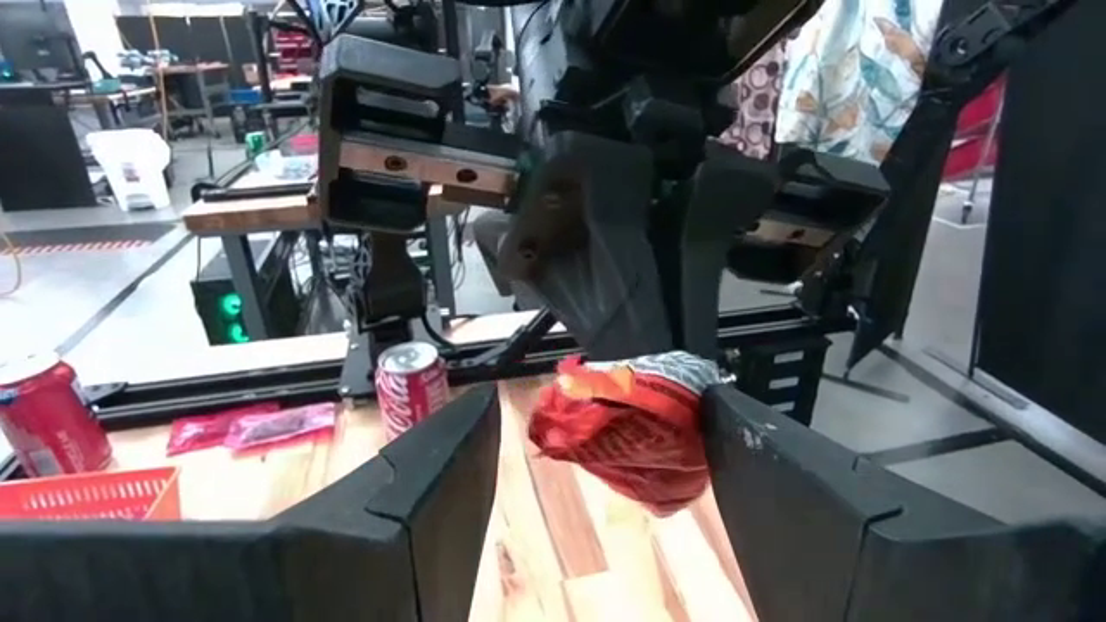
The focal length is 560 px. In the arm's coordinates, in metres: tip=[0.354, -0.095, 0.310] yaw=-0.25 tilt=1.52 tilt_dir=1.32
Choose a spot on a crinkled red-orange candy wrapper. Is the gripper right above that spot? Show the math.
Crinkled red-orange candy wrapper: at (626, 424)
Spot straight below the gripper: (608, 454)
Offset right in the image ≈ 0.004 m
Offset up in the image ≈ 0.003 m
Image right, in the arm's axes = (cos(yaw), sin(yaw)) = (cos(-0.25), sin(-0.25)) = (0.969, -0.247)
Image up, in the arm's axes = (-sin(yaw), cos(yaw)) = (0.247, 0.969)
Move = offset right × image right + offset up × image up = 0.004 × (0.969, -0.247) + 0.003 × (0.247, 0.969) = (0.005, 0.002) m
Target = tip + move = (0.354, -0.095) + (0.005, 0.002) = (0.359, -0.093) m
Length of the move = √(0.005² + 0.002²) = 0.005 m
Lined up (within 0.02 m)? 0.005 < 0.02, so yes
